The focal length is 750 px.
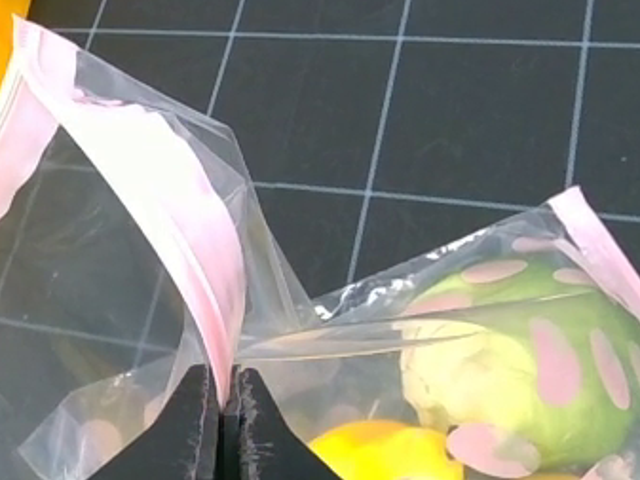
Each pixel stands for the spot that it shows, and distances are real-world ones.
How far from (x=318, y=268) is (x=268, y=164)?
0.248 feet

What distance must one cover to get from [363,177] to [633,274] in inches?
5.85

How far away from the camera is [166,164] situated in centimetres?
13.8

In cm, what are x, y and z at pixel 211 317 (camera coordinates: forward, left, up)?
(11.9, 1.8, -1.3)

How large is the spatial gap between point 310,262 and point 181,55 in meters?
0.178

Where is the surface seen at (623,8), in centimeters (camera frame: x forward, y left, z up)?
(45.6, -17.2, 13.1)

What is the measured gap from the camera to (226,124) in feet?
1.527

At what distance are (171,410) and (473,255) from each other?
306 mm

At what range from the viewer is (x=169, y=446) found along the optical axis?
9.8 centimetres

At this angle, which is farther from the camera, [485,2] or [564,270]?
[485,2]

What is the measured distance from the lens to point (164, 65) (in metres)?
0.494

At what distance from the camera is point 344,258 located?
0.414 meters

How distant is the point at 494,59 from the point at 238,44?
16.0 cm

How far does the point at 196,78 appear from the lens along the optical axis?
48.4cm

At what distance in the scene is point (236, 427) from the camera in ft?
0.372

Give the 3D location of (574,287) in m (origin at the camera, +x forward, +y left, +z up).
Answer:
(0.386, -0.126, -0.024)

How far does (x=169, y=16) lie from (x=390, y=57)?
0.514 ft

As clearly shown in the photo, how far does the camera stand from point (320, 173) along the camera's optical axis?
17.31 inches

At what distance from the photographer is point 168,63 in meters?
0.493
